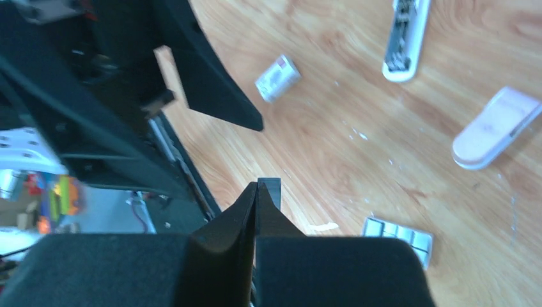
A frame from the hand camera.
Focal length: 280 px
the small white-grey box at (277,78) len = 5.7 centimetres
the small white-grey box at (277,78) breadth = 3.7 centimetres
